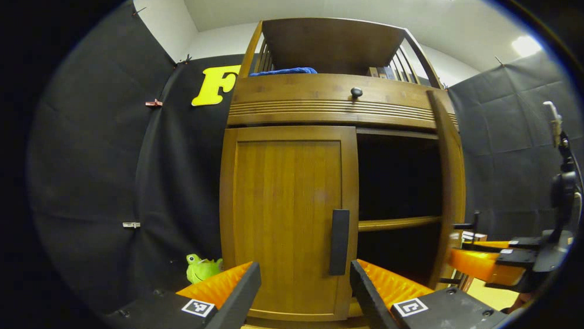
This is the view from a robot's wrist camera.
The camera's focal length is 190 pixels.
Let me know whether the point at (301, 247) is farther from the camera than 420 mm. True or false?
False.

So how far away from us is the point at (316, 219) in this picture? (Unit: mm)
The depth is 344 mm.

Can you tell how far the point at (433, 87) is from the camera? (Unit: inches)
I'd estimate 15.7 in.

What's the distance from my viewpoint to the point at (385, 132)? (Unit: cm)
Approximately 36.0 cm.

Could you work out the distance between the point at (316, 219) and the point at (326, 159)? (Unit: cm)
About 13.5 cm, straight-line.

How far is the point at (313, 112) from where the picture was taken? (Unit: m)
0.376 m or so.

